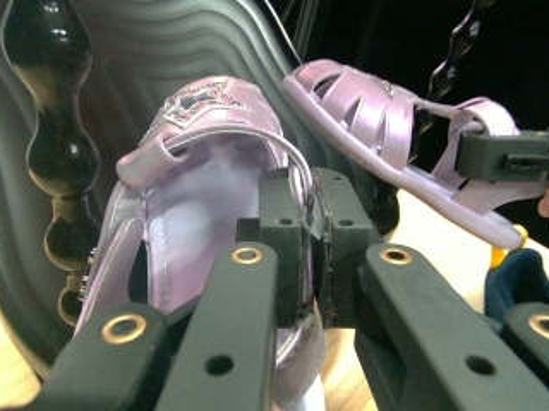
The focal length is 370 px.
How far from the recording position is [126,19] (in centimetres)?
26.2

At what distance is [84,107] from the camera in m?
0.214

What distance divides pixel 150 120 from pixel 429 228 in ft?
1.247

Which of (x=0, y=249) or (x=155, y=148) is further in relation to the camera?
(x=0, y=249)

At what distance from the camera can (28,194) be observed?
173 millimetres

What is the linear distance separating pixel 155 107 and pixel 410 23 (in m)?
1.276

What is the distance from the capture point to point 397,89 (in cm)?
21.0

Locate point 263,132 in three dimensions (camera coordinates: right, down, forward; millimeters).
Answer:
(-4, -27, 136)

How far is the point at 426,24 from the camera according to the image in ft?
3.993

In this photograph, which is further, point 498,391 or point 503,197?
point 503,197

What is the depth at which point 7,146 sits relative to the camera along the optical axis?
0.584ft

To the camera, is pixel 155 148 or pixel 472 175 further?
pixel 472 175

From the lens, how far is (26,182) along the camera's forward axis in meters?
0.175

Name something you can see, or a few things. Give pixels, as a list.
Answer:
- strap (295, 166)

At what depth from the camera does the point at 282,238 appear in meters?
0.086

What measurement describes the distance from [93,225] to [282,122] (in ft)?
0.687

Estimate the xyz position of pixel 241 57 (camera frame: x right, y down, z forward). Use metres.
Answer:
(-0.027, -0.123, 0.308)

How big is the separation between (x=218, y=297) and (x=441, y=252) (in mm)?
433
